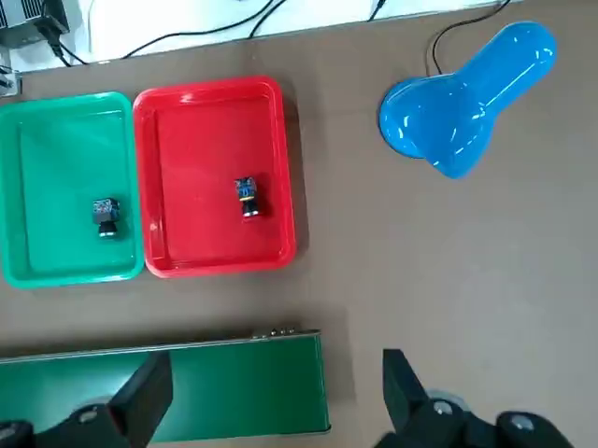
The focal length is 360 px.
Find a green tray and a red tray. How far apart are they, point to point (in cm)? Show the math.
Green tray: at (68, 187), depth ≈ 66.6 cm
Red tray: at (217, 177), depth ≈ 65.0 cm
Gap in the image plane ≈ 28.1 cm
Depth gap = 66.6 - 65.0 = 1.6 cm
Total distance = sqrt(gap in the image plane^2 + depth gap^2) = sqrt(28.1^2 + 1.6^2) = 28.1 cm
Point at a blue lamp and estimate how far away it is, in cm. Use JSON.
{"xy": [467, 99], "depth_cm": 31.9}
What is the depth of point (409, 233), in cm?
63.1
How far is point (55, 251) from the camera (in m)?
0.666
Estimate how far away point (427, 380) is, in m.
0.626
